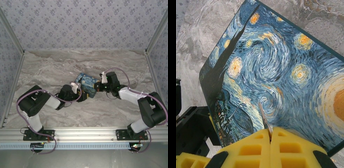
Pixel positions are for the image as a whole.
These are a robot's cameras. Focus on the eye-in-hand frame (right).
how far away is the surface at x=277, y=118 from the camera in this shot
The camera is 10.2 centimetres from the surface at x=277, y=118.
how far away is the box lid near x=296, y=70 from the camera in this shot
The camera is 9.7 centimetres from the box lid near x=296, y=70.
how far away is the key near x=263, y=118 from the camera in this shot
The camera is 10.8 centimetres from the key near x=263, y=118.
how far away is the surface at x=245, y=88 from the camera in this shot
The camera is 12.7 centimetres from the surface at x=245, y=88.
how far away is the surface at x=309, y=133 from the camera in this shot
The camera is 8.5 centimetres from the surface at x=309, y=133.
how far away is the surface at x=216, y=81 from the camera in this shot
The camera is 16.3 centimetres from the surface at x=216, y=81.
